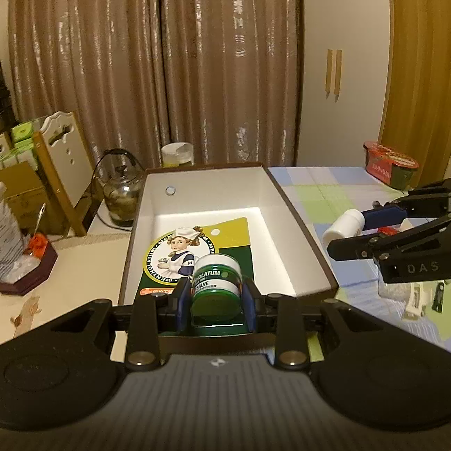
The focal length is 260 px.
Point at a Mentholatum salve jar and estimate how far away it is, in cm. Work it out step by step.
Pixel: (217, 274)
Edge pixels: (215, 323), (217, 253)
Size in the image = √((217 − 215)² + (323 − 253)²) = 70 px
Physical size ≈ 4.2 cm
Distance = focal length × physical size / size in the image = 260 × 4.2 / 70 = 15.6 cm
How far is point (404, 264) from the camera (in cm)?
12.2
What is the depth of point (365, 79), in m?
0.76
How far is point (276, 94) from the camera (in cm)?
142.2
